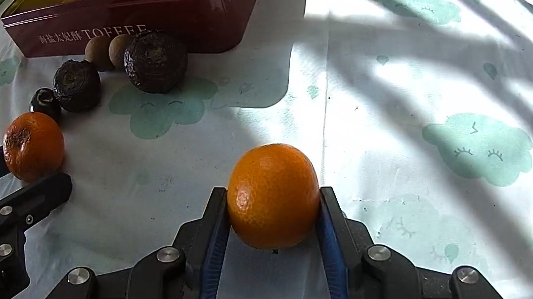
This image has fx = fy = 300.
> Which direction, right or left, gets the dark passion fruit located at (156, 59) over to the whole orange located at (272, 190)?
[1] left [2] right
2
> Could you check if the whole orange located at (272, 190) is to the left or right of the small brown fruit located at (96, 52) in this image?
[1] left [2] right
2
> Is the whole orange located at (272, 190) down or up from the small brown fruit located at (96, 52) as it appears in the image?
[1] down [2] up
1
